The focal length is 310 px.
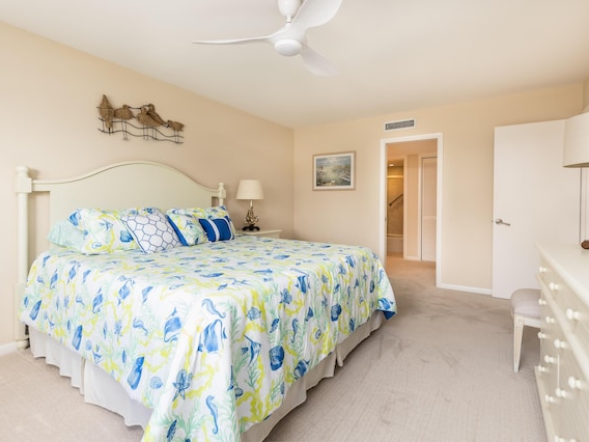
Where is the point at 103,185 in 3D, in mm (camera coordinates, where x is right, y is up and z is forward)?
(-1649, 309, 2783)

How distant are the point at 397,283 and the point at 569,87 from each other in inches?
117

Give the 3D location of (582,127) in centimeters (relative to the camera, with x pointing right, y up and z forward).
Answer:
(130, 42, 134)

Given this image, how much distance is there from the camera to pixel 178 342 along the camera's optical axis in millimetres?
1173

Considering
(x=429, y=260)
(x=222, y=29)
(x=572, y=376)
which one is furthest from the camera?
(x=429, y=260)

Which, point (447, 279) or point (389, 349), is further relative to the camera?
point (447, 279)

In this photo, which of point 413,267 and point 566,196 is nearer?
point 566,196

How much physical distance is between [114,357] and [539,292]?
8.51ft

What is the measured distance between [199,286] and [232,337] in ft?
0.99

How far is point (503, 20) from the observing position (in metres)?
2.11

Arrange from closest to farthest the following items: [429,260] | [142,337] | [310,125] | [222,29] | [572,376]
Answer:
1. [572,376]
2. [142,337]
3. [222,29]
4. [310,125]
5. [429,260]

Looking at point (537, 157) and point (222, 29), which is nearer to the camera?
point (222, 29)

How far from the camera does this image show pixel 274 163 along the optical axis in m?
4.88

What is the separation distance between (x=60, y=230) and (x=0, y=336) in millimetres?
859

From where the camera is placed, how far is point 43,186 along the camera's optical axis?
249cm

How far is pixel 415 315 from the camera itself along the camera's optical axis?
3.03 m

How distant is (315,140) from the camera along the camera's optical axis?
5.10 m

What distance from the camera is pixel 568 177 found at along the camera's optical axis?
10.3ft

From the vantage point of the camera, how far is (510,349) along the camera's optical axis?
2.29m

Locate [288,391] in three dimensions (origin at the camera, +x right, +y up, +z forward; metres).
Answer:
(-0.03, -0.86, 1.58)

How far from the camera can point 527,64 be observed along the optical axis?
109 inches

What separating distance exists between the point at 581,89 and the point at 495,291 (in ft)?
7.69

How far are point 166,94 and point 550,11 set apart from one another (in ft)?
10.9
